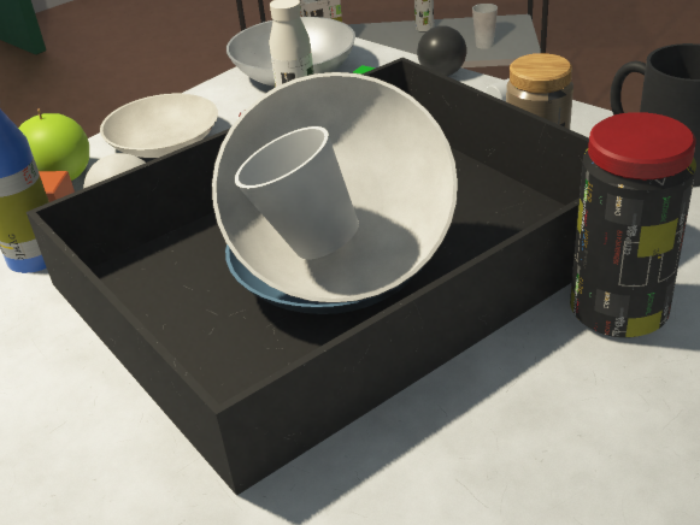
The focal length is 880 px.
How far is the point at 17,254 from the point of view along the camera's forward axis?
0.767 meters

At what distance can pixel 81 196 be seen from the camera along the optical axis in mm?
736

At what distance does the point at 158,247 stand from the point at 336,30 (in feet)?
1.383

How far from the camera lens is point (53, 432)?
2.037ft

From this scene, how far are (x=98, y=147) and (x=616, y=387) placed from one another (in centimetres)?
60.8

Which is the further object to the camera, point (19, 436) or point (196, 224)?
point (196, 224)

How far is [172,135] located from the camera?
95.4 cm

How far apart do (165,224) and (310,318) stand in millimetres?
190

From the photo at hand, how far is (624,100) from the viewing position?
275.6 centimetres

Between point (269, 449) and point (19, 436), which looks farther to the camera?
point (19, 436)

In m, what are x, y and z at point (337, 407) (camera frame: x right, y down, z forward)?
(-0.008, 0.097, 0.588)

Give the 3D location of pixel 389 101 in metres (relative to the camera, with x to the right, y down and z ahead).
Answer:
(0.032, -0.127, 0.702)

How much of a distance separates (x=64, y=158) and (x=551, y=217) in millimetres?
478

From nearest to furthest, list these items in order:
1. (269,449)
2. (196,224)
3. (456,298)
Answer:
(269,449), (456,298), (196,224)

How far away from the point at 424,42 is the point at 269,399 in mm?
577

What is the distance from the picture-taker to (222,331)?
0.689 m

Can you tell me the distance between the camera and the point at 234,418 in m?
0.529

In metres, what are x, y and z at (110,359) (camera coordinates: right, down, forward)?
(-0.184, 0.074, 0.678)

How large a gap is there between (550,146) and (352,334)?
0.308 metres

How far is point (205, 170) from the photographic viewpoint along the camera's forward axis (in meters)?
0.801

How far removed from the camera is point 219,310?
2.331ft

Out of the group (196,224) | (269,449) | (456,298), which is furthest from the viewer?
(196,224)
